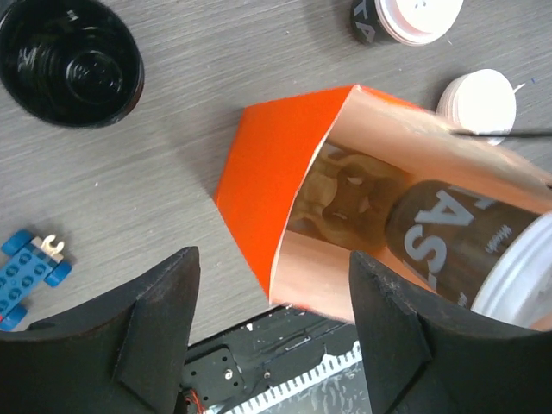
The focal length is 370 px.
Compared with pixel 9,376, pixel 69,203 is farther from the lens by 33.7 cm.
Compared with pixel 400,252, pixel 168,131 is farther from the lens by 13.8 cm.
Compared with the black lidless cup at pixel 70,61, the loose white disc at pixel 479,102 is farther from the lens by 12.2 cm.
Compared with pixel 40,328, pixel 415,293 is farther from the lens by 2.3 cm.
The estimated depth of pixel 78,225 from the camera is 39.2 cm.
